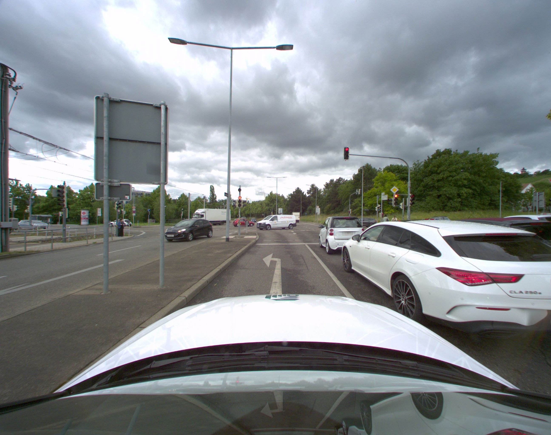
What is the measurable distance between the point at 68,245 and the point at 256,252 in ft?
36.9

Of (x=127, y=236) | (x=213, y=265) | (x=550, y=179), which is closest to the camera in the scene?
(x=213, y=265)

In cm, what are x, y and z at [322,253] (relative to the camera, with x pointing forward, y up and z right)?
(845, -149, 178)

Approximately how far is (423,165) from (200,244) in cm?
7036

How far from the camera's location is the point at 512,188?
1984 inches

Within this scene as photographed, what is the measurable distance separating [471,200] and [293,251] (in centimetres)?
5807

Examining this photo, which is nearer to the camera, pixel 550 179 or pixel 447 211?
pixel 550 179

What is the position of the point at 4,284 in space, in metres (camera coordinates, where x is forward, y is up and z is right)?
(4.91, -1.60, -6.56)

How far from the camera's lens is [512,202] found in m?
52.8

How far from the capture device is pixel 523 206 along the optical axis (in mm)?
65306

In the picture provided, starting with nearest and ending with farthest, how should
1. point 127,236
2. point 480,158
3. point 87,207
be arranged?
point 127,236 < point 480,158 < point 87,207

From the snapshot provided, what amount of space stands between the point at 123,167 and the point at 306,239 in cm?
1102

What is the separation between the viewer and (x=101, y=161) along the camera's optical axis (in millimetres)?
3989

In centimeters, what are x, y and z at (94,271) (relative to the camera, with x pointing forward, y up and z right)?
(596, -158, -533)

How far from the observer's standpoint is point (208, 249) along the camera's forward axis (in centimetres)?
894

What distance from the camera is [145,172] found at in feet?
13.7

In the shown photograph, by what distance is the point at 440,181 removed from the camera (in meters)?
51.0

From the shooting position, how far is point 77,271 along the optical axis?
612 cm

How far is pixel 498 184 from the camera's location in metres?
49.4

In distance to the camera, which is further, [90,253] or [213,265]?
[90,253]

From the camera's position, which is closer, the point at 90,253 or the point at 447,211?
the point at 90,253

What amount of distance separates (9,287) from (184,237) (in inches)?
338

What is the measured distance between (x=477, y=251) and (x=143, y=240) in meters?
17.3
